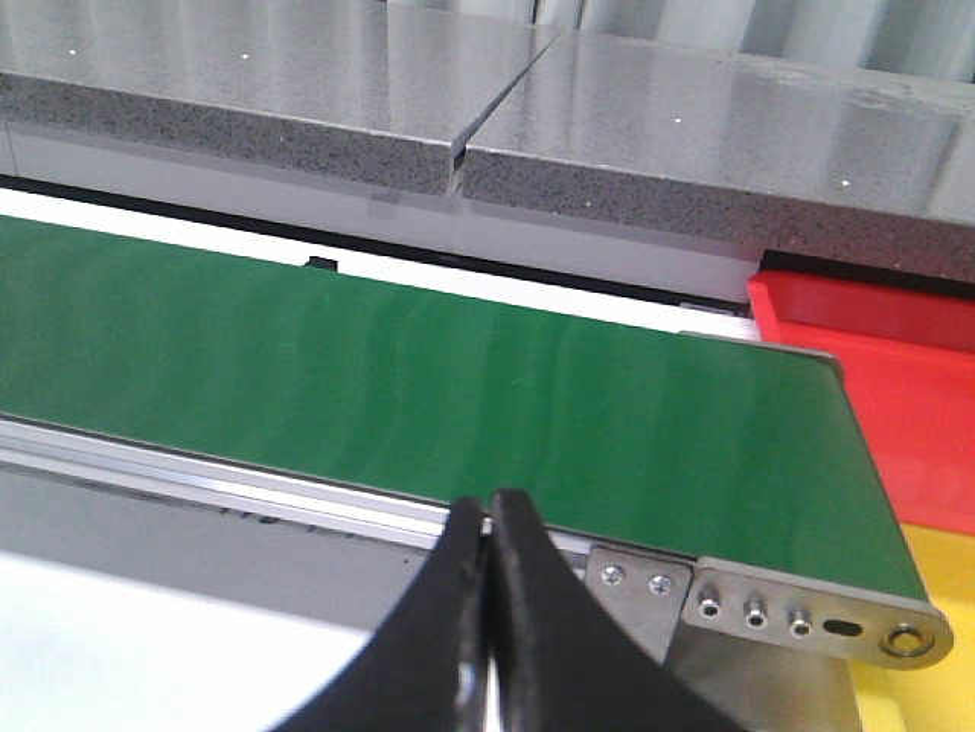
how far do the fingers have to go forward to get to the green conveyor belt
6.5 in

Please report the left/right offset of the green conveyor belt from the gripper.
Right: 2.9 in

